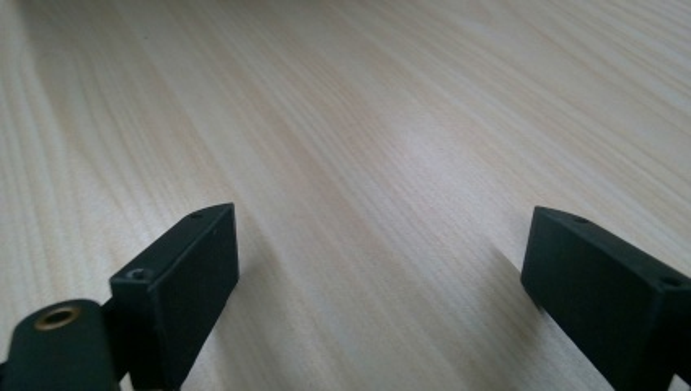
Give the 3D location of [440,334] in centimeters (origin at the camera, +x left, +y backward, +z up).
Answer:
(-2.7, -9.9, -3.9)

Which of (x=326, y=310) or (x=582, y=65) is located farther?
(x=582, y=65)

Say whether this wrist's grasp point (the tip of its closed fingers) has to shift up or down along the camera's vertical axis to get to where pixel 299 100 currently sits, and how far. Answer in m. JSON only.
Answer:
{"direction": "up", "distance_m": 0.046}

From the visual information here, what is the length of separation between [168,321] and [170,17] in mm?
153

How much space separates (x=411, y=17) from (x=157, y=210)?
13.4cm

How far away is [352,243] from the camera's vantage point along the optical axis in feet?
0.365

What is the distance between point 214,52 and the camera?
0.151 meters

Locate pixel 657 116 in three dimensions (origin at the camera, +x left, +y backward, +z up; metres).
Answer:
(-0.119, -0.133, 0.030)

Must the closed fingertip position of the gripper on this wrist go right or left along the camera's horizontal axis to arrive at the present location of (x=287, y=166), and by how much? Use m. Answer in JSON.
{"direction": "left", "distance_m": 0.029}

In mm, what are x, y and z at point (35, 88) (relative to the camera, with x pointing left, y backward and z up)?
(124, -141, 43)

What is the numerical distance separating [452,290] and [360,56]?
0.331 feet

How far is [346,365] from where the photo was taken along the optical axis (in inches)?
3.76

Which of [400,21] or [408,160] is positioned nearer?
[408,160]

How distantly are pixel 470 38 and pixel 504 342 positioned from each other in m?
0.123

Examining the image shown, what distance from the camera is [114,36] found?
6.14 inches

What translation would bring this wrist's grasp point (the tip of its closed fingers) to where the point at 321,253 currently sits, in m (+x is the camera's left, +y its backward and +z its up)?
(0.016, 0.002, -0.009)

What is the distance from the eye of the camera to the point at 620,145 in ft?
0.417

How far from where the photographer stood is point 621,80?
0.141 meters

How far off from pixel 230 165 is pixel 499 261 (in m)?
0.095

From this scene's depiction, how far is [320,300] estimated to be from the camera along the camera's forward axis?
0.339ft

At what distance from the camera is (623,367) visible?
0.063 meters

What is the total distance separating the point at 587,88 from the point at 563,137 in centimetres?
2.9

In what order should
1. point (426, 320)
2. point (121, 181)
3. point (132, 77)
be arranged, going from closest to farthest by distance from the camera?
point (426, 320), point (121, 181), point (132, 77)

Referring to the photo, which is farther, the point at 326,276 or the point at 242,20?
the point at 242,20

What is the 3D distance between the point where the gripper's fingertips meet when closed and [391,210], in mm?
8

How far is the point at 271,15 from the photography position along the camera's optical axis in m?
0.162

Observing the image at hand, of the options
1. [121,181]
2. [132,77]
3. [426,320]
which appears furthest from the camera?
[132,77]
